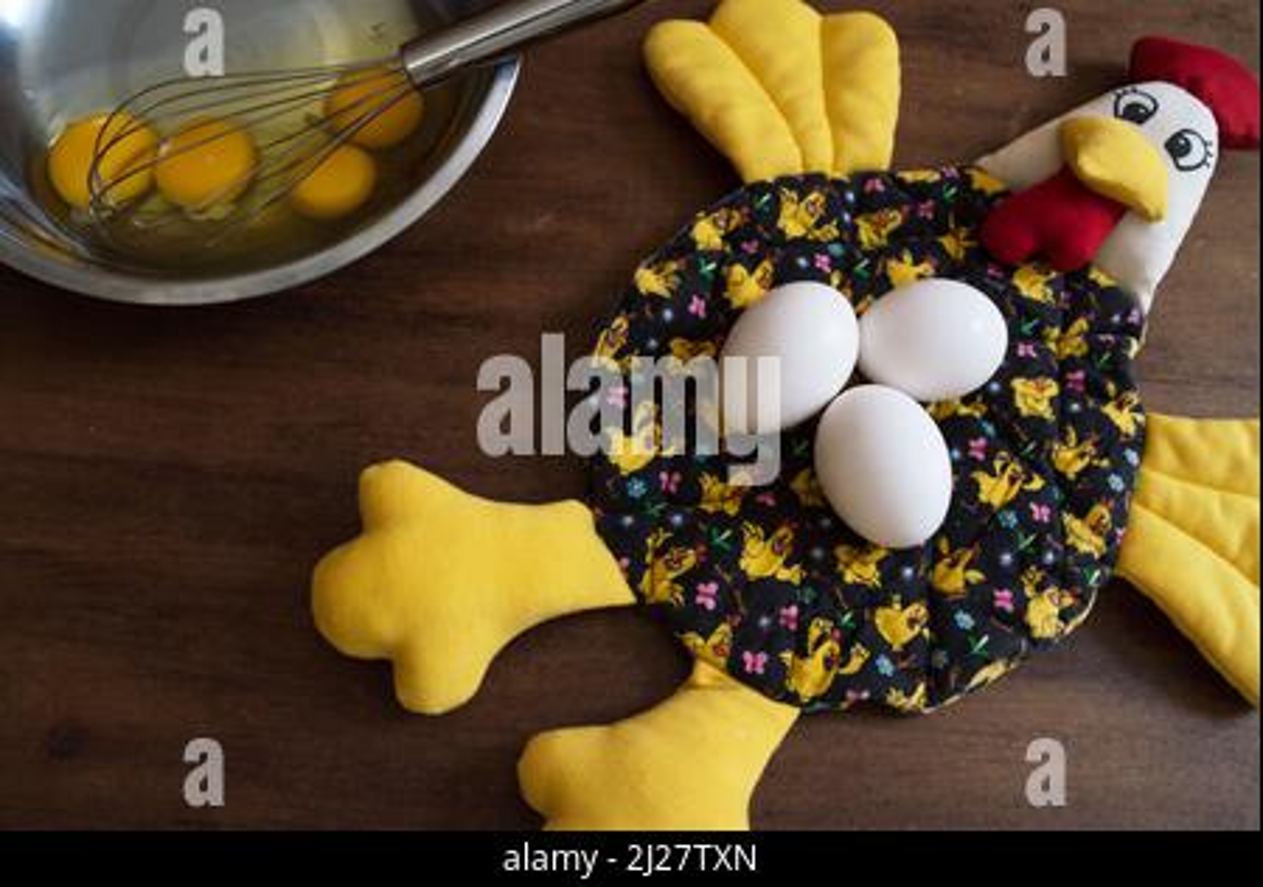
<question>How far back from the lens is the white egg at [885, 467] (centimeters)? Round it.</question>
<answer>The range from the camera to the white egg at [885, 467] is 61 cm.</answer>
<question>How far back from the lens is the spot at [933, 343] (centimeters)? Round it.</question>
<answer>The range from the camera to the spot at [933, 343] is 62 cm.</answer>
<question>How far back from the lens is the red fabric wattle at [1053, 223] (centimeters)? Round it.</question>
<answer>The range from the camera to the red fabric wattle at [1053, 223] is 66 cm.</answer>
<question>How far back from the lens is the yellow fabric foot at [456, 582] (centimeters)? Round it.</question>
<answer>The range from the camera to the yellow fabric foot at [456, 582] is 61 cm.</answer>
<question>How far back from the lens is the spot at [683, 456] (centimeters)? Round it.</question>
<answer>The range from the camera to the spot at [683, 456] is 64 cm.</answer>
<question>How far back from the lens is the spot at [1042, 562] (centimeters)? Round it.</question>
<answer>The range from the camera to the spot at [1042, 562] is 63 cm.</answer>
